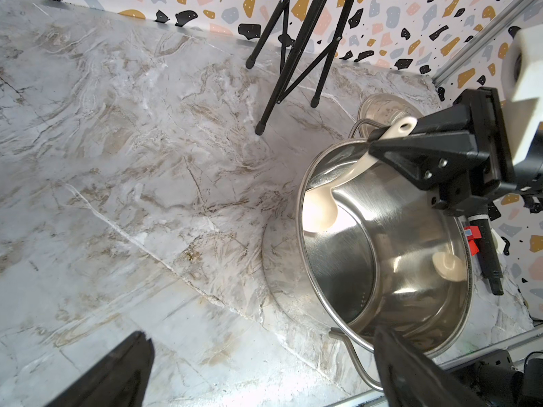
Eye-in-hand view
Looking through the camera, point (x=314, y=199) is about 0.343 metres away.
Looking through the camera, point (x=251, y=252) is about 0.393 metres away.
Looking through the camera, point (x=162, y=160) is about 0.394 metres away.
Looking through the camera, point (x=243, y=111) is about 0.488 metres away.
Looking through the camera, point (x=31, y=30) is about 0.394 metres away.
Looking through the camera, point (x=518, y=289) is about 0.616 metres away.
The range from the camera to point (x=482, y=379) is 0.439 metres.
